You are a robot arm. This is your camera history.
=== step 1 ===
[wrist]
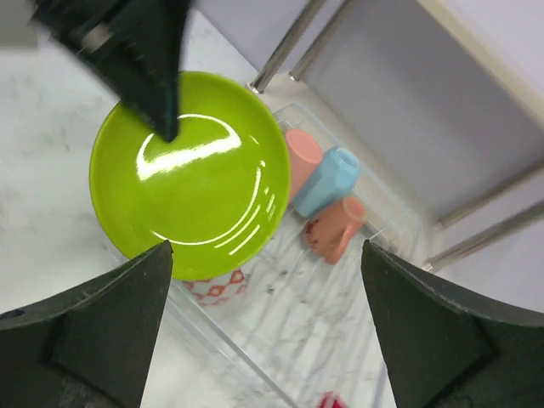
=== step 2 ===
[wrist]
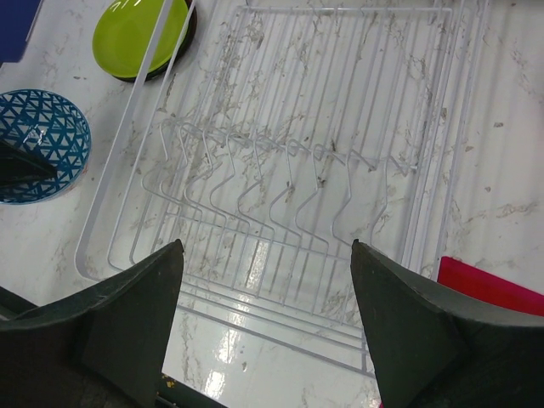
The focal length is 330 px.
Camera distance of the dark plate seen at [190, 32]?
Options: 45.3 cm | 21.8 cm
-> 45.3 cm
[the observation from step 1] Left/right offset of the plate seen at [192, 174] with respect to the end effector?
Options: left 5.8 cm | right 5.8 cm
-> left 5.8 cm
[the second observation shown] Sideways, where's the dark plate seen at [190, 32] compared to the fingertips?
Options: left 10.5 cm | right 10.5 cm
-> left 10.5 cm
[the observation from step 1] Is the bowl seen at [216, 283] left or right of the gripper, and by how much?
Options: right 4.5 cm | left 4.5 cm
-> left 4.5 cm
